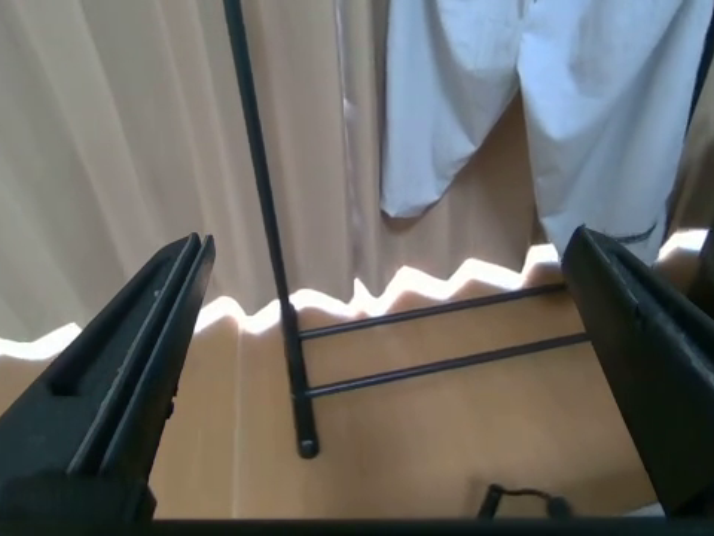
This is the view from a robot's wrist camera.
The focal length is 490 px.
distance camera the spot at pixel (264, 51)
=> 858 mm
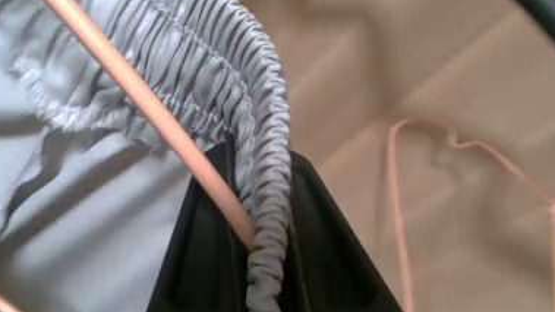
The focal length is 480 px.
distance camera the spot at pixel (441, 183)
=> 591 mm
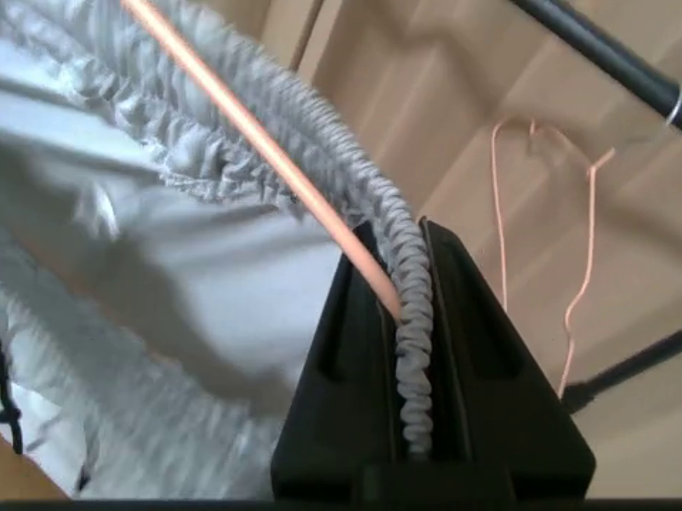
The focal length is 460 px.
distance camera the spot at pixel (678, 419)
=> 727 mm
